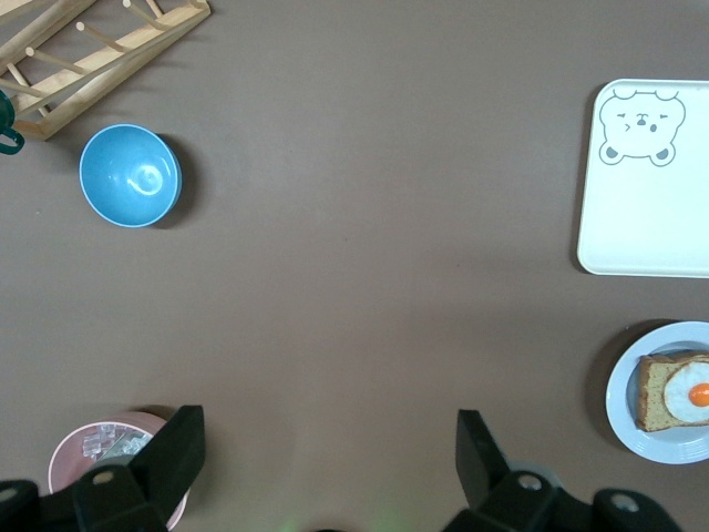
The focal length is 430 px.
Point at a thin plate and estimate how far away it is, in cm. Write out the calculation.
Pixel: (644, 218)
Endpoints: (643, 80), (643, 275)
Apparent span = 275 - 80 = 195 px
Real span ≈ 26.8 cm
Distance from the camera = focal length * real span / apparent span = 430 * 26.8 / 195 = 59.1 cm
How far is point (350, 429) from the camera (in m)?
0.668
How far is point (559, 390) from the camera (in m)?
0.648
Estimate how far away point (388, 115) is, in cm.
59.2
